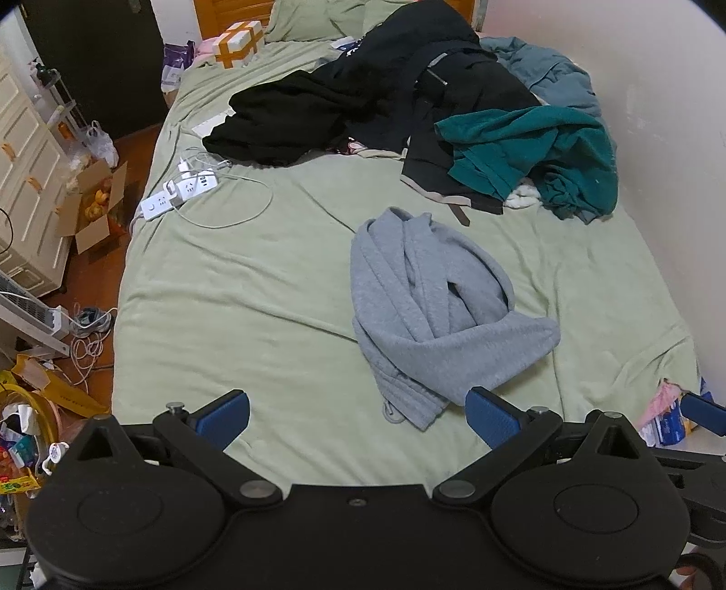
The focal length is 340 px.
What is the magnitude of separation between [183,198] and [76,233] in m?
1.006

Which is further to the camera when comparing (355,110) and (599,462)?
(355,110)

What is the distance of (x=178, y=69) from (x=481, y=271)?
5.919 ft

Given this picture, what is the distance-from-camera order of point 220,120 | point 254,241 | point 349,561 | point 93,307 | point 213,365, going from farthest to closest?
point 93,307 > point 220,120 > point 254,241 > point 213,365 > point 349,561

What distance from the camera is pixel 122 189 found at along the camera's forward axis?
48.05 inches

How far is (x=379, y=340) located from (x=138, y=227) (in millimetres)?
706

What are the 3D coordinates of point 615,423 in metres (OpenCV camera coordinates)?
(0.079, 0.033, 0.079)

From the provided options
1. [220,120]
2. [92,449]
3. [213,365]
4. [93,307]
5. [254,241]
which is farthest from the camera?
[93,307]

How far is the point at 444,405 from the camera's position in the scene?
0.533 m

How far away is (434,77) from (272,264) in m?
0.609

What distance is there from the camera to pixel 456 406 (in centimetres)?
56.2

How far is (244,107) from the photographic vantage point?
0.779 metres

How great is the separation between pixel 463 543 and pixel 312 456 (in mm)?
526

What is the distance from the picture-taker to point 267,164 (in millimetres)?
815

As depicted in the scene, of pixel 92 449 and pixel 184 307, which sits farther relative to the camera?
pixel 184 307

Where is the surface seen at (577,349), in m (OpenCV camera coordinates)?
(0.472, 0.072, 0.617)

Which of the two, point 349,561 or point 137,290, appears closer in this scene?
point 349,561

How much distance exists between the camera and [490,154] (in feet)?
2.367

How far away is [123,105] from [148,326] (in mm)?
1853

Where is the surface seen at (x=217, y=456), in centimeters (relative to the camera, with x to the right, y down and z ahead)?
(-3.4, 3.4, 7.2)

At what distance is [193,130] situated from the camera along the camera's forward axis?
89.3 cm

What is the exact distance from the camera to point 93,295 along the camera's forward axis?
122.0 centimetres

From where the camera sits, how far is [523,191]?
2.500ft
